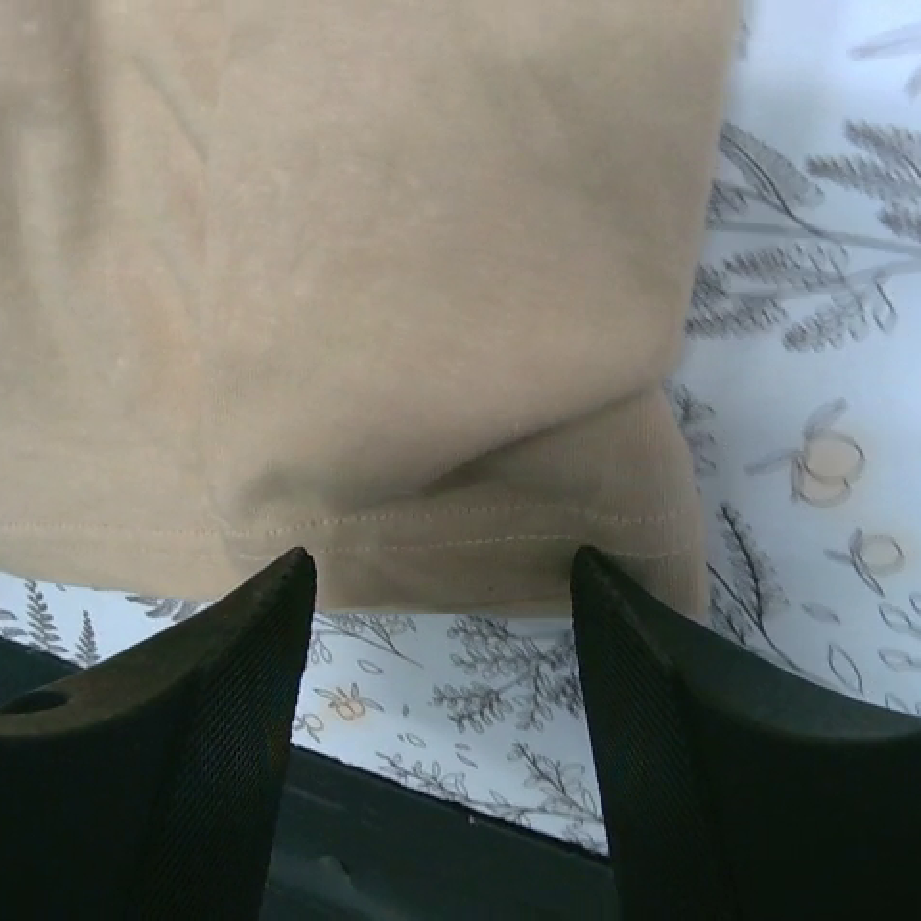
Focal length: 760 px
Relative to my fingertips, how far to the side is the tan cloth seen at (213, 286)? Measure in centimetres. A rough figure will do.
Left by 5 centimetres
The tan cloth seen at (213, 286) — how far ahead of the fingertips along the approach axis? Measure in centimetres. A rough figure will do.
4 centimetres
